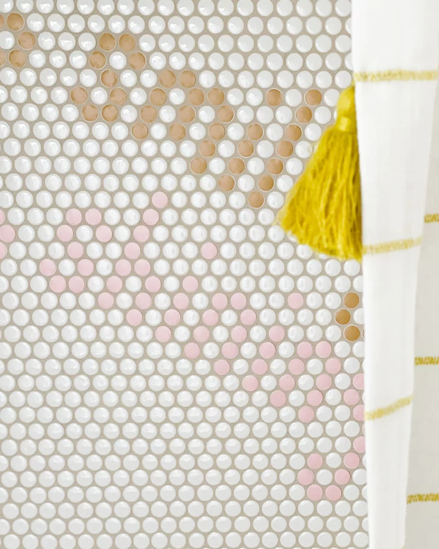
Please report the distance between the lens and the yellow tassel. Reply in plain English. Roughly 25.4 inches.
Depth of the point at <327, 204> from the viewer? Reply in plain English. Depth: 25.4 inches.
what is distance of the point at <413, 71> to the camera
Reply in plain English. 24.2 inches.
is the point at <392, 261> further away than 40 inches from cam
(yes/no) No.
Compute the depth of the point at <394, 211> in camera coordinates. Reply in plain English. About 24.5 inches from the camera.
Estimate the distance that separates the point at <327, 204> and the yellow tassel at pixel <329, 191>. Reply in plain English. Somewhere around 0.4 inches.
